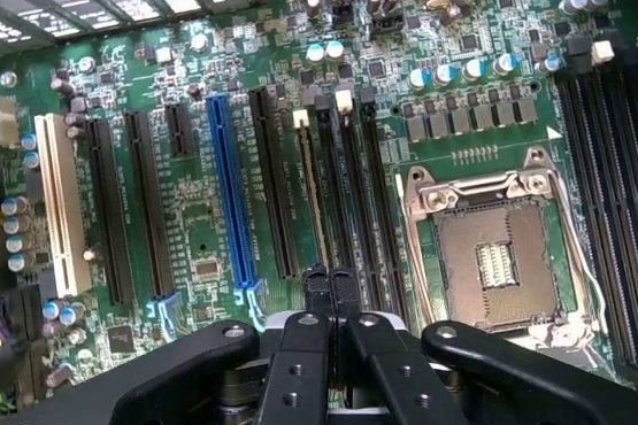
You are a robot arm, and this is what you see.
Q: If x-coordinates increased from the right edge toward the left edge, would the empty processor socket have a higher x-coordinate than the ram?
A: No
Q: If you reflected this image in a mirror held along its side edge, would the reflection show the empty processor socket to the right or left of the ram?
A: Left
